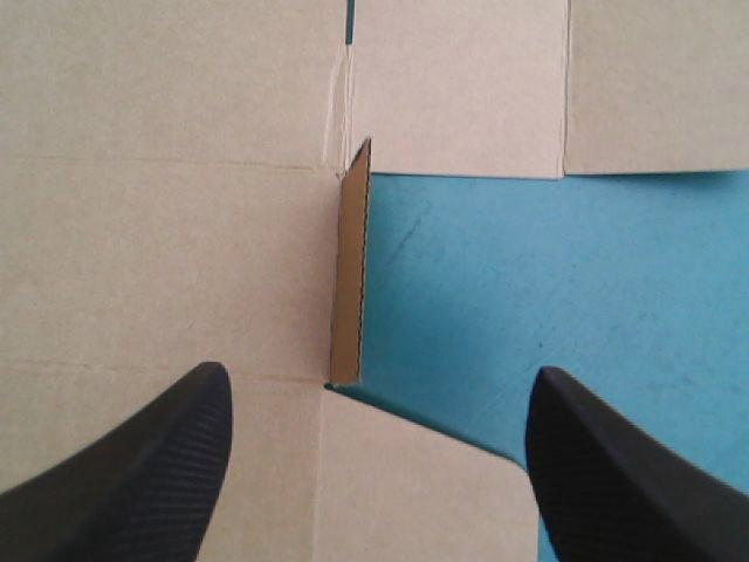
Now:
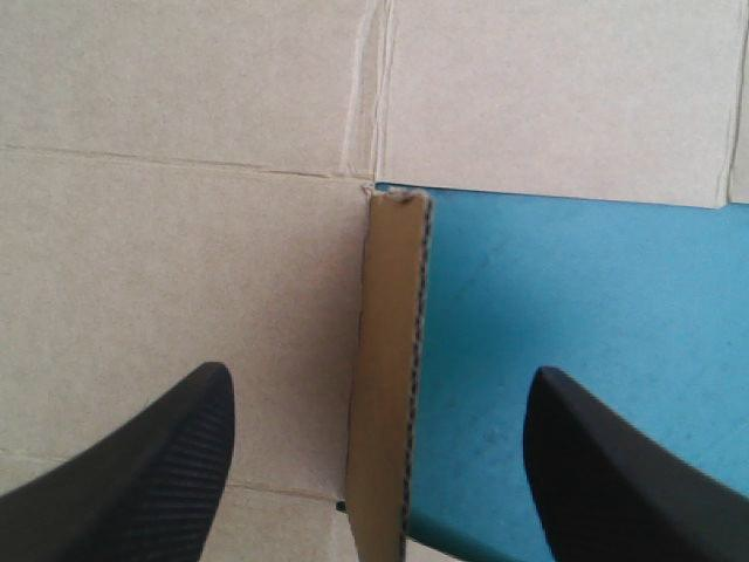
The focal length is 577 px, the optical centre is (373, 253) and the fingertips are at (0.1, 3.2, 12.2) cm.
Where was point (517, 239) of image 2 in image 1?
[438, 205]
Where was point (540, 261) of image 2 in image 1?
[452, 218]
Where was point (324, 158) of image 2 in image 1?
[310, 156]
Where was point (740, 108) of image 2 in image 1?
[566, 116]
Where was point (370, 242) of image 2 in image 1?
[342, 209]
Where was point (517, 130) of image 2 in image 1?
[434, 134]
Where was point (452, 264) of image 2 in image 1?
[397, 223]
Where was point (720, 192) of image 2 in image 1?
[559, 169]
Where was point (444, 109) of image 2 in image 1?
[387, 123]
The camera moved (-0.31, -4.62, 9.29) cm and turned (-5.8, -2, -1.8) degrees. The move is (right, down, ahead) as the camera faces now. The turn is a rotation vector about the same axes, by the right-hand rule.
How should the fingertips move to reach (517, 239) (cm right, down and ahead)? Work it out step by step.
Match in image 1: (438, 205)
Lens distortion: small
Corrected for the turn = (438, 205) rotated by (5.8, 2, 1.8) degrees = (462, 148)
Shift in y = 148 − 239 = -91 px
Pixels from centre = 148 − 253 = -105 px
Depth = (focal length × move down − pixels from centre × move ahead) ÷ shift = (577 × (-4.62) − (-105) × 9.29) ÷ (-91) = (-2665.74 − (-975.45)) ÷ (-91) = -1690.29 ÷ (-91) = 18.6 cm
Right of the camera = (x − centre x) × depth ÷ focal length = (517 − 373) × 18.6 ÷ 577 = 4.6 cm
Down from the camera = (y − centre y) × depth ÷ focal length = (239 − 253) × 18.6 ÷ 577 = -0.5 cm
From the fingertips = (right, down, depth) − fingertips = (4.6, -0.5, 18.6) − (0.1, 3.2, 12.2) = (4.5, -3.7, 6.4) cm
Between the fingers? no
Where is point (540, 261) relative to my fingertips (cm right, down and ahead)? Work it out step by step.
Match in image 1: (452, 218)
Lens distortion: small
Corrected for the turn = (452, 218) rotated by (5.8, 2, 1.8) degrees = (476, 161)
Shift in y = 161 − 261 = -100 px
Pixels from centre = 161 − 253 = -92 px
Depth = (focal length × move down − pixels from centre × move ahead) ÷ shift = (577 × (-4.62) − (-92) × 9.29) ÷ (-100) = (-2665.74 − (-854.68)) ÷ (-100) = -1811.06 ÷ (-100) = 18.1 cm
Right of the camera = (x − centre x) × depth ÷ focal length = (540 − 373) × 18.1 ÷ 577 = 5.2 cm
Down from the camera = (y − centre y) × depth ÷ focal length = (261 − 253) × 18.1 ÷ 577 = 0.3 cm
From the fingertips = (right, down, depth) − fingertips = (5.2, 0.3, 18.1) − (0.1, 3.2, 12.2) = (5.1, -2.9, 5.9) cm
Between the fingers? no
